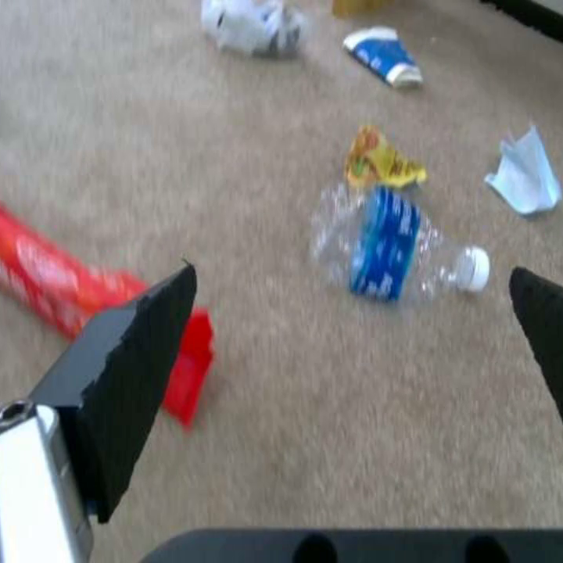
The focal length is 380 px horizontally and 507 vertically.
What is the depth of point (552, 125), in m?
0.69
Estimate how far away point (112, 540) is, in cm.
19.8
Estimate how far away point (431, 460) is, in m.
0.26
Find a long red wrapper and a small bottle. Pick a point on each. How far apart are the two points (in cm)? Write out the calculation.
Long red wrapper: at (47, 270), depth ≈ 23.6 cm
Small bottle: at (395, 247), depth ≈ 31.5 cm
Gap across the image ≈ 23.6 cm
Depth gap = 31.5 − 23.6 = 7.9 cm
Distance = √(gap across the image² + depth gap²) = √(23.6² + 7.9²) = 24.9 cm
